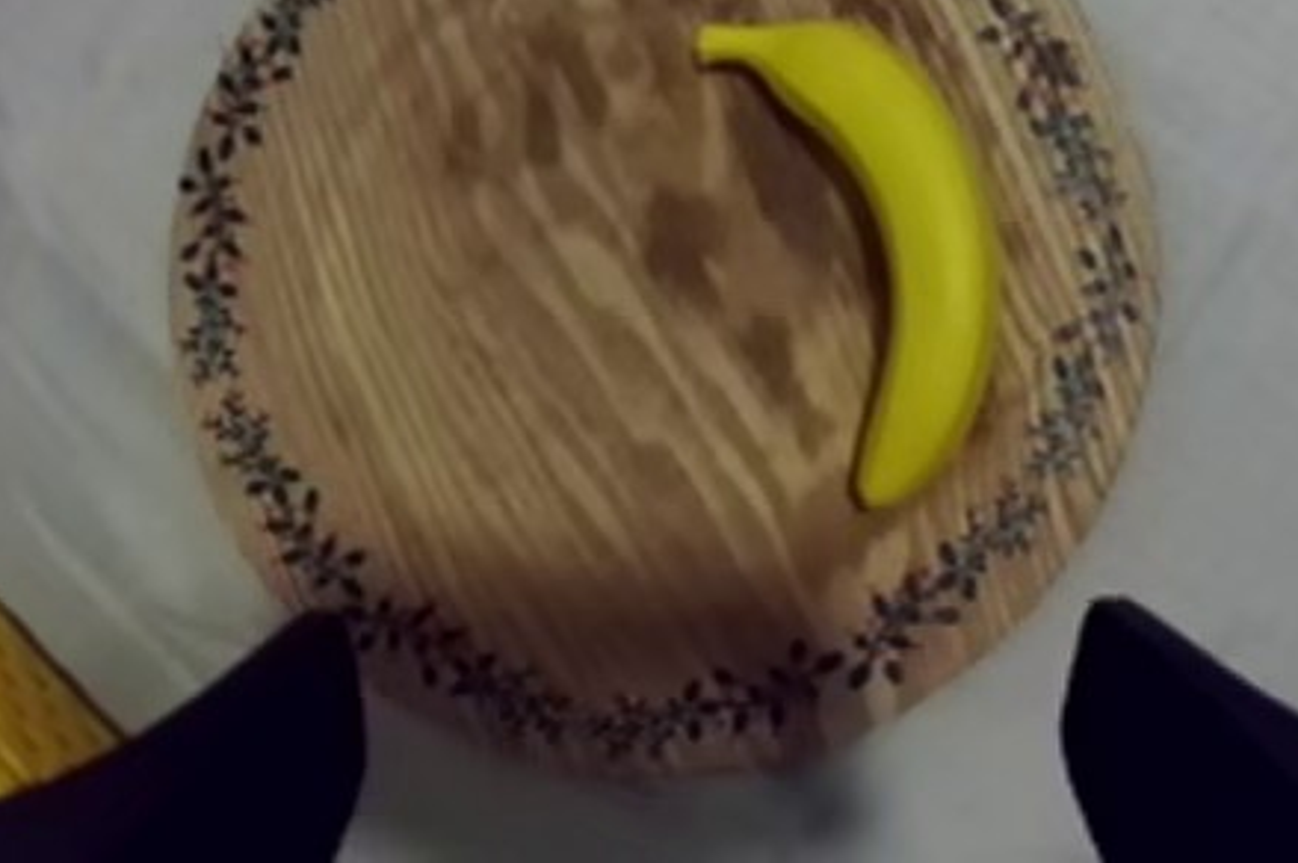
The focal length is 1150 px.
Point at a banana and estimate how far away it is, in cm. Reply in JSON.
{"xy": [932, 240], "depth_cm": 33.8}
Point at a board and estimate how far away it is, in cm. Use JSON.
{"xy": [501, 344], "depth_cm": 37.7}
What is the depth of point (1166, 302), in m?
0.351
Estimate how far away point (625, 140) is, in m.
0.377
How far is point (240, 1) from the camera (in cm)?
40.2
